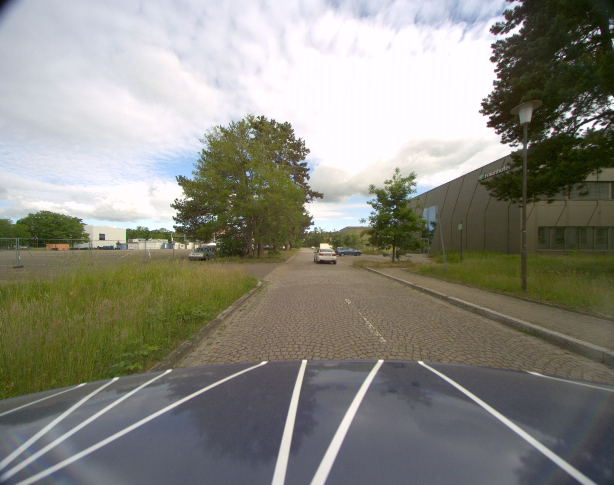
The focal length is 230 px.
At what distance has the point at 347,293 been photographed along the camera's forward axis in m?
7.95

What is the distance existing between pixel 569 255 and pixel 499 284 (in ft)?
64.9

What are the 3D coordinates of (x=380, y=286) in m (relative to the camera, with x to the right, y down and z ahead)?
(3.14, 1.89, 9.66)

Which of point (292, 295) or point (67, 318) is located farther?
point (292, 295)

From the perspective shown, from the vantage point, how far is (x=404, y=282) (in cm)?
1017

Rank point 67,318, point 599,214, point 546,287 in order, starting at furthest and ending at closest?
point 599,214, point 546,287, point 67,318

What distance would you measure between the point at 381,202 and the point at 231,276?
13.8 m

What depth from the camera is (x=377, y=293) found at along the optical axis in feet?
27.0

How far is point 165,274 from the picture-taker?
25.0 feet

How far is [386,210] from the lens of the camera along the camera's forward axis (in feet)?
63.2

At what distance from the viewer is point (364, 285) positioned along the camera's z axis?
9825 millimetres

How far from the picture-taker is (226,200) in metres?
21.6

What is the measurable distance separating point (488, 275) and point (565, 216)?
18.6 meters

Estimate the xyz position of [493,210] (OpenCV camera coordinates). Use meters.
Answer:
(19.02, -3.27, 23.41)

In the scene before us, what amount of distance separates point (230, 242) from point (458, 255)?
20666mm

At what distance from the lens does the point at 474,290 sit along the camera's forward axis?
7.83 m

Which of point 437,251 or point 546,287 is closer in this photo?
point 546,287

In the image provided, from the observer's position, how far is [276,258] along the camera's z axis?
23.6 meters

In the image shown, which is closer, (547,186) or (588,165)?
(588,165)

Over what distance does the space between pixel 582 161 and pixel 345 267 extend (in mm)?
12700

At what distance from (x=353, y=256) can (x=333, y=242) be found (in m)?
13.6

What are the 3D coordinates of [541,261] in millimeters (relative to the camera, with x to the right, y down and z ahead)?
(17029, 1407, 16590)

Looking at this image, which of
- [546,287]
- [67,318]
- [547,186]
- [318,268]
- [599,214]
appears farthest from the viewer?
[599,214]
